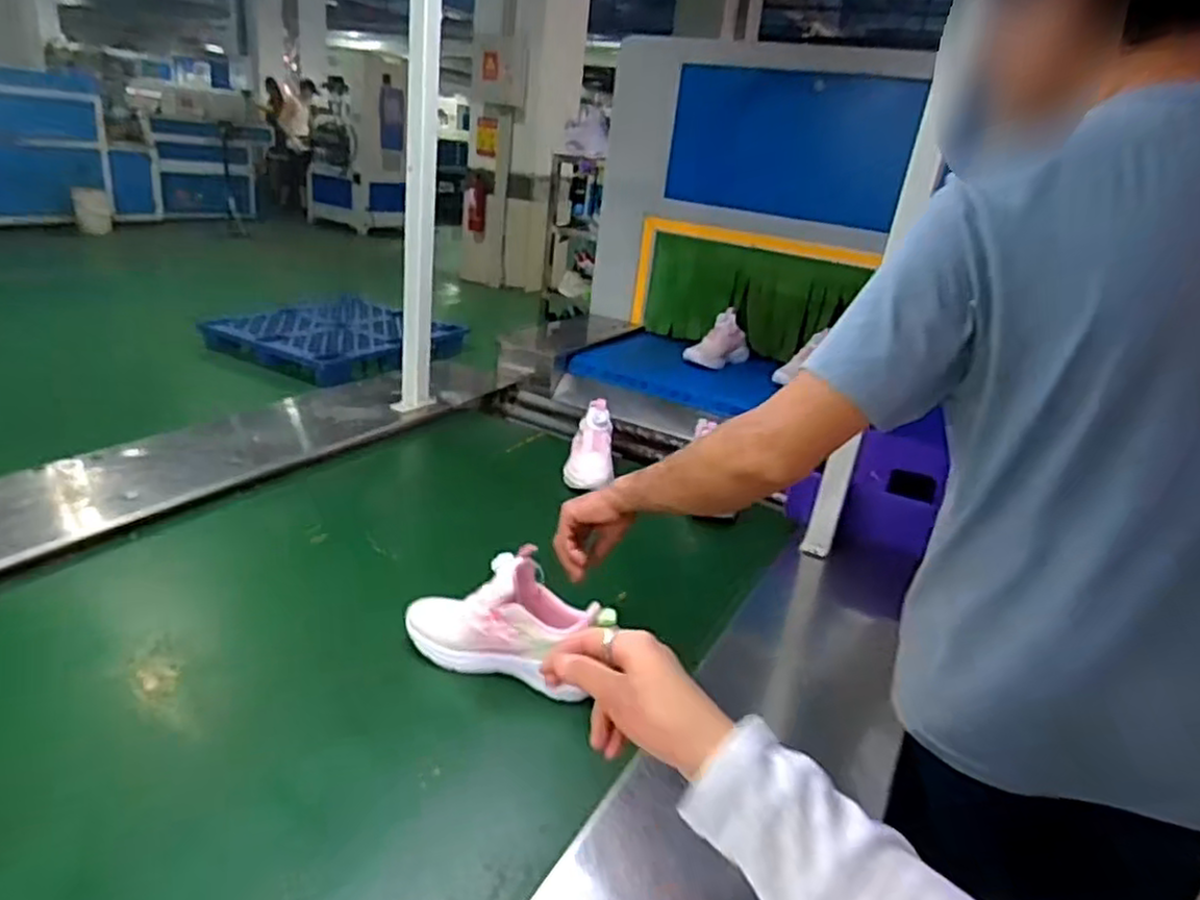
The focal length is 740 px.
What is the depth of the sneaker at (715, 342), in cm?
188.8
